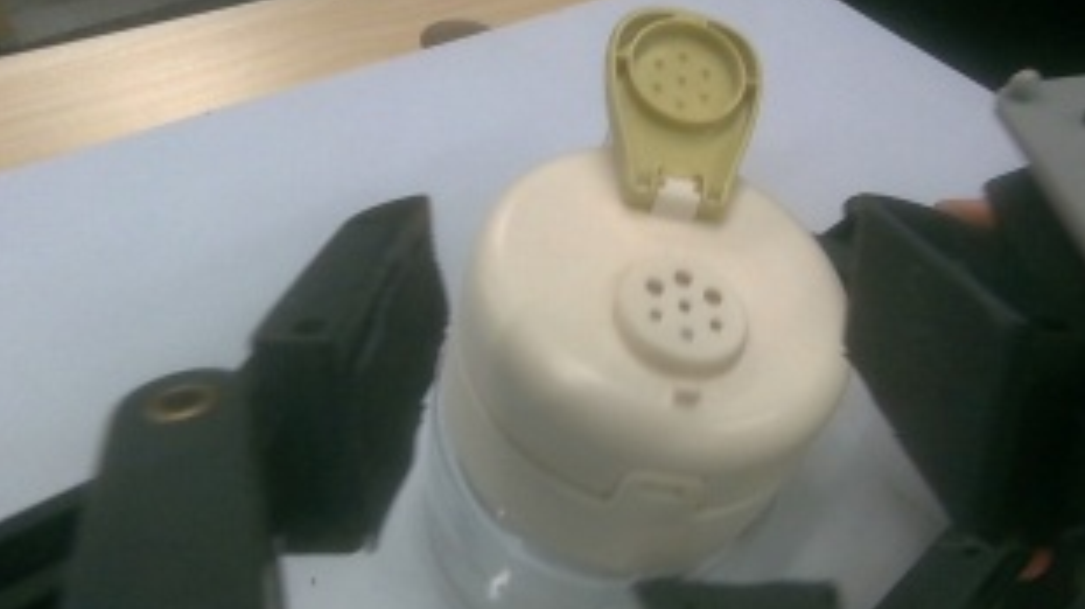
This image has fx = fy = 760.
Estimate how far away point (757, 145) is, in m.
0.380
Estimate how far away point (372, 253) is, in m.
0.086
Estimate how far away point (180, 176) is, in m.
0.291
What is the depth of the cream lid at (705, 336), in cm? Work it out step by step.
Actual span ≈ 7.1 cm
Endpoints: (504, 200), (823, 416)
Span in the image = √((823 - 504)² + (416 - 200)²) = 385 px
Depth = focal length × actual span / span in the image = 760 × 7.1 / 385 = 14.0 cm
